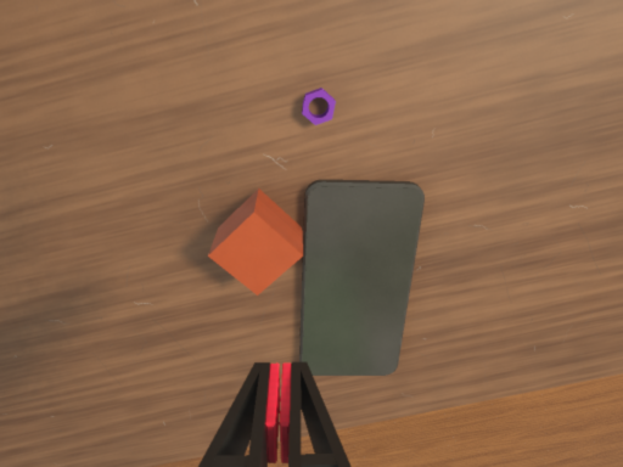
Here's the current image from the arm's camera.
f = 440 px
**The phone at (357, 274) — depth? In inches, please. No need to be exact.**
11 in

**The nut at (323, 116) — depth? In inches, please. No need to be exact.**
9 in

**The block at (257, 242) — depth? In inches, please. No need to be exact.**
9 in

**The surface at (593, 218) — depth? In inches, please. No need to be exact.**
11 in

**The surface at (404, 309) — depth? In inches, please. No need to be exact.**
11 in

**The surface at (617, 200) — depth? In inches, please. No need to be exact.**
10 in

